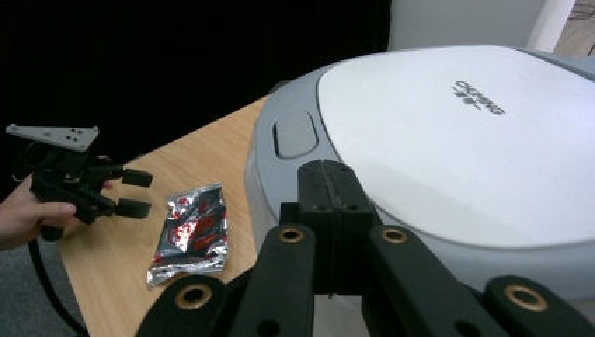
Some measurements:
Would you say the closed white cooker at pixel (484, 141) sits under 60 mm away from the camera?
No
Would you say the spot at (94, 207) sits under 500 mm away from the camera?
Yes
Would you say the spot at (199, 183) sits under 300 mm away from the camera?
No
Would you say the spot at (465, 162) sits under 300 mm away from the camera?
Yes
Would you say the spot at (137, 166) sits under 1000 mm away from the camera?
Yes
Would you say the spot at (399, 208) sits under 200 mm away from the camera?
Yes
